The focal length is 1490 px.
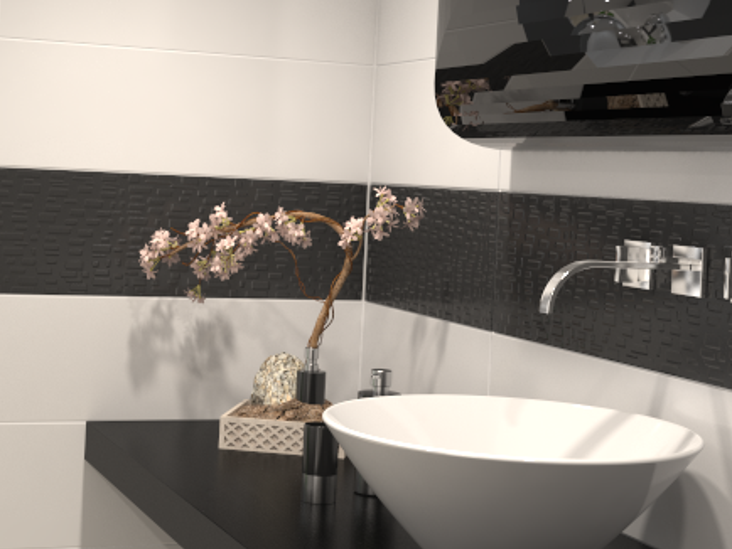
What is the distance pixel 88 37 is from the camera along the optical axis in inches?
128

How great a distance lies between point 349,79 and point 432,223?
48 cm

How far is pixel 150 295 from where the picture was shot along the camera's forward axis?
3363mm

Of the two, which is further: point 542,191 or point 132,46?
point 132,46

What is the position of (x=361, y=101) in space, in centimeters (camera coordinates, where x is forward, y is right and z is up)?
(353, -1, 41)

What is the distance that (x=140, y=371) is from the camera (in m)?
3.37

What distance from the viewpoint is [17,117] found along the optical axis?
3.21m

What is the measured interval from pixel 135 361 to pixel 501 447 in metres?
1.15

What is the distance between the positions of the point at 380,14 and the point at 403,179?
16.8 inches

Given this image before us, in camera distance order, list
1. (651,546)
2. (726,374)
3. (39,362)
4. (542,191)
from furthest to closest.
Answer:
(39,362) > (542,191) > (651,546) > (726,374)

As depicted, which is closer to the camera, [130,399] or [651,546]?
[651,546]

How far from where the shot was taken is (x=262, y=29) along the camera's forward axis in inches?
134

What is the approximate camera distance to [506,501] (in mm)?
2041

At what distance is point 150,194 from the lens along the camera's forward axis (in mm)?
3345

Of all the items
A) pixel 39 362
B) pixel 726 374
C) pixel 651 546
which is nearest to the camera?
pixel 726 374

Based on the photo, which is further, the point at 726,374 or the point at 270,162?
the point at 270,162

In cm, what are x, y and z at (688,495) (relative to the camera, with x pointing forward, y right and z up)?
(239, 50, -34)

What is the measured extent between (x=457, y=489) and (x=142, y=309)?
1466 mm

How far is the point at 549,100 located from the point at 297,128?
1.17 meters

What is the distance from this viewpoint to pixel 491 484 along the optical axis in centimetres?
202

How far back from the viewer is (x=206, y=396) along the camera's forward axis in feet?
11.3

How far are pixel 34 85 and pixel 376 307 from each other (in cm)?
94

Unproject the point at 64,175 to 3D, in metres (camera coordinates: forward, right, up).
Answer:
(3.26, -0.67, 0.22)
